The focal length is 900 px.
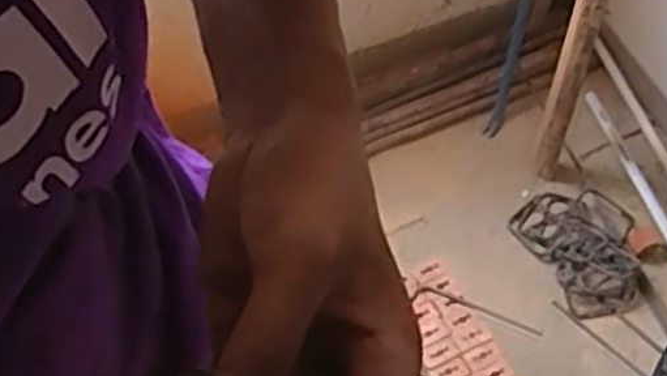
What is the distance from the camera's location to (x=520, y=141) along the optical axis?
2.01 meters

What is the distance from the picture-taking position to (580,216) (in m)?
1.87

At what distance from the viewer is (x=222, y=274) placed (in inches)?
12.58

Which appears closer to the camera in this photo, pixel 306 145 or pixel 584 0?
pixel 306 145

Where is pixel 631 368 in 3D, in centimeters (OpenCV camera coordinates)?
(57.3, 34.8, 169.1)

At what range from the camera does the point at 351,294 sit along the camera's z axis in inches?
11.61

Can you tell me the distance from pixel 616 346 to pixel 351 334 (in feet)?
5.11

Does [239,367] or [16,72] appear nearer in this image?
[239,367]

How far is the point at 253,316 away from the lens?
275mm

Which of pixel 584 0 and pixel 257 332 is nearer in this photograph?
pixel 257 332

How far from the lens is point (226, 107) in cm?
35.4

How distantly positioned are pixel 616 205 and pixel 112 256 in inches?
61.18

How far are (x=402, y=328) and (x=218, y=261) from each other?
71mm

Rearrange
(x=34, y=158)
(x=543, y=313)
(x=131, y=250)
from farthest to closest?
(x=543, y=313), (x=131, y=250), (x=34, y=158)

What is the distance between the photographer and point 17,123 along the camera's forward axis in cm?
31.6

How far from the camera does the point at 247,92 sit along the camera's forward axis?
0.34 metres

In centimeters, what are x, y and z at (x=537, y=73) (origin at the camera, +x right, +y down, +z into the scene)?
(46.6, -26.0, 205.8)

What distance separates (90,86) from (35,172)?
3.8 cm

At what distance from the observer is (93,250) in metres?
0.49

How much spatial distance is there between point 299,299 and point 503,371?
1.25 meters

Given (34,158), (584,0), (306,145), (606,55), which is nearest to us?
(306,145)

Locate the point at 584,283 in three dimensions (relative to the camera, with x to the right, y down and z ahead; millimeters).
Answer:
(499, 191, 1765)

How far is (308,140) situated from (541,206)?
1665mm
